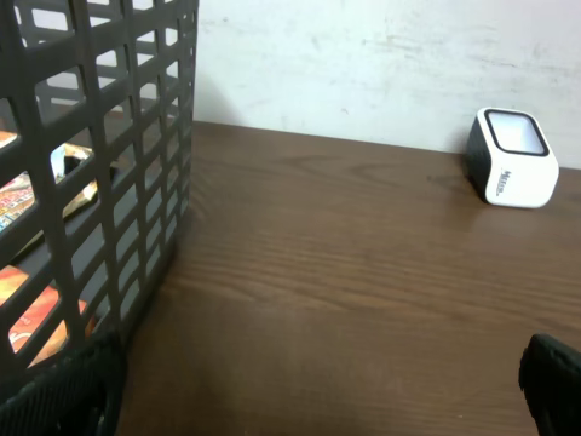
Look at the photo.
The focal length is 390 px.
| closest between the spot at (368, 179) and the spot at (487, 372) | the spot at (487, 372) |
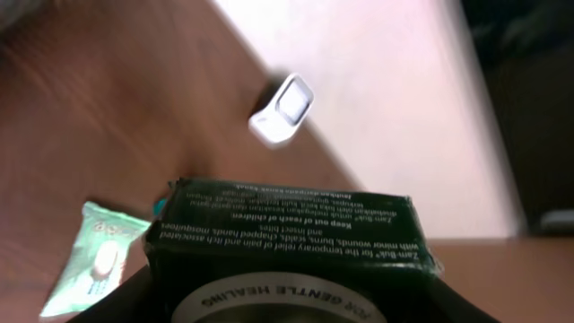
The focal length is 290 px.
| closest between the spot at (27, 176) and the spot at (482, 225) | the spot at (27, 176) |
